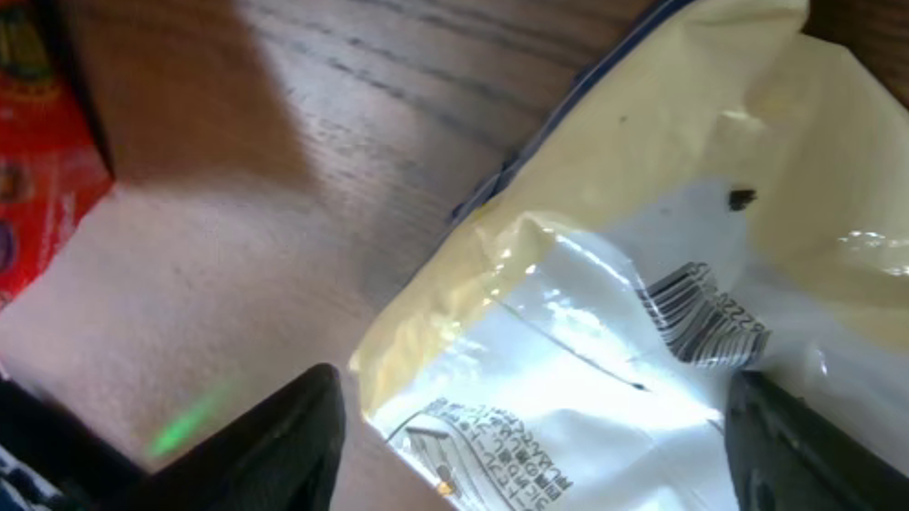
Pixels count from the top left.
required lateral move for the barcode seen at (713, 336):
Right
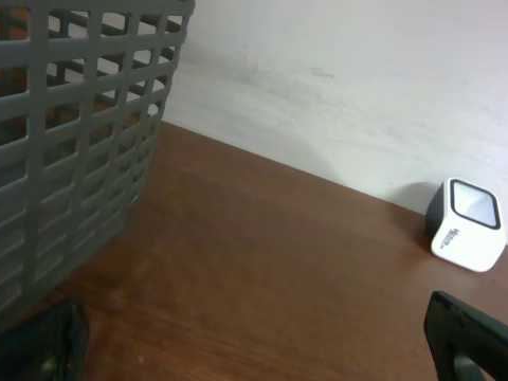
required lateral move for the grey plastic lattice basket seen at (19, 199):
Left
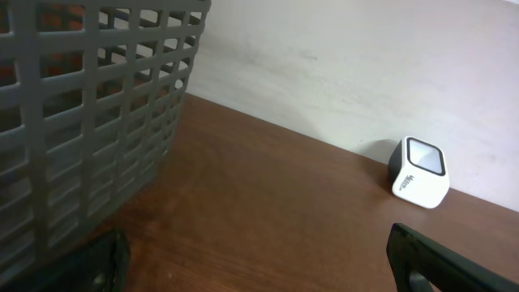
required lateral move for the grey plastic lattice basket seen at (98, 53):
Left
